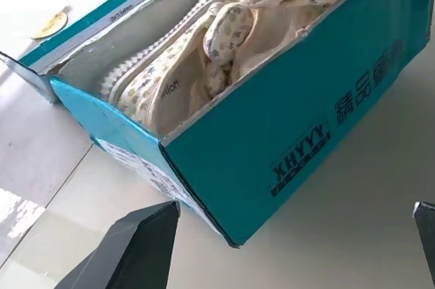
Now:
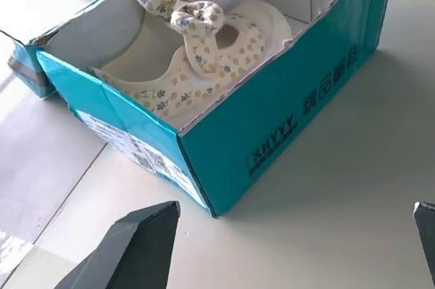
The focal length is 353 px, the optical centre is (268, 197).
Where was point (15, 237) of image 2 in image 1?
[29, 201]
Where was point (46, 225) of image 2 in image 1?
[57, 191]
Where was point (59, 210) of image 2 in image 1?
[69, 177]
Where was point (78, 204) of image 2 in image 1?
[86, 172]
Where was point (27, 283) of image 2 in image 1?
[39, 242]
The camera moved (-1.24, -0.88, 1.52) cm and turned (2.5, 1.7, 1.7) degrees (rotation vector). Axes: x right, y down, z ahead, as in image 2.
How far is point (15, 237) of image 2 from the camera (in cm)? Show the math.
Match in image 1: (29, 201)
Lens distortion: too large to triangulate
Depth ≈ 25.5 cm
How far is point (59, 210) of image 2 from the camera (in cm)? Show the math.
Match in image 1: (69, 177)
Lens distortion: small
Without the rotation = (69, 177) rotated by (-2.5, -1.7, -1.7) degrees = (55, 198)
Shift in y = 198 - 210 = -12 px
Pixels from centre = 198 - 197 = 1 px
Depth = (focal length · move down - pixels from centre · move ahead) / shift = (353 · (-0.88) - 1 · 1.52) / (-12) = (-310.64 - 1.52) / (-12) = -312.16 / (-12) = 26.0 cm
